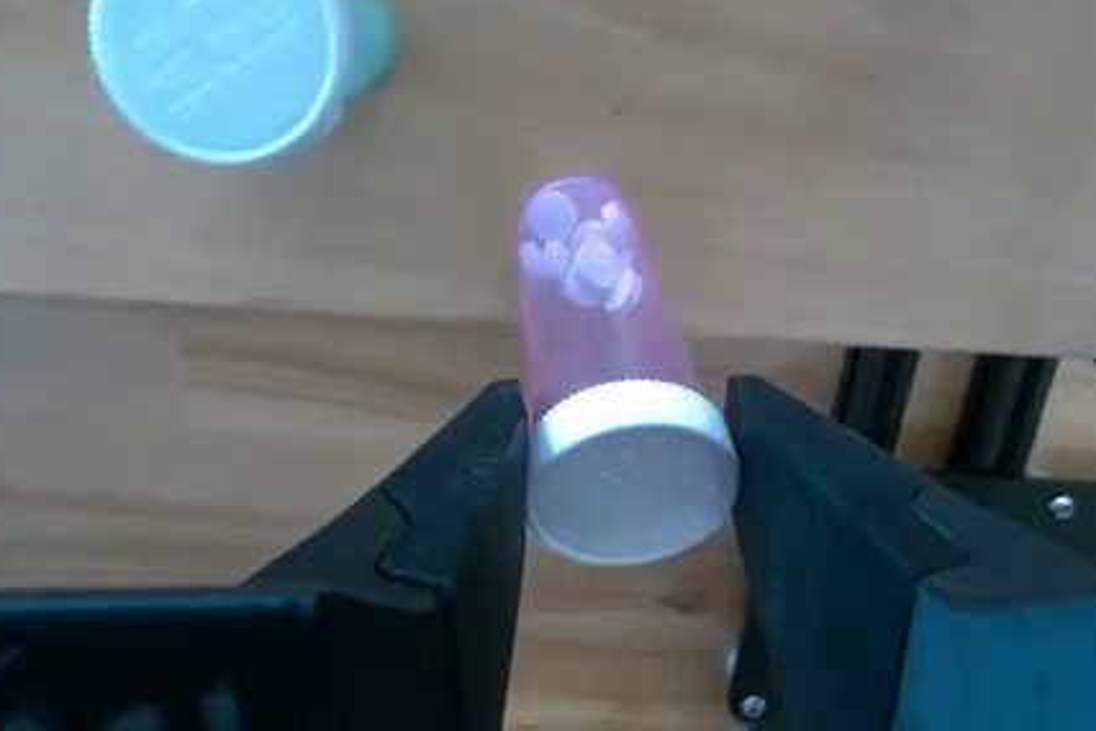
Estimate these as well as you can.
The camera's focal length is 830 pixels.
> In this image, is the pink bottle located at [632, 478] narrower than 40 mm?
yes
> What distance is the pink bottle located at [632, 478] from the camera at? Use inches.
About 3.7 in from the camera.
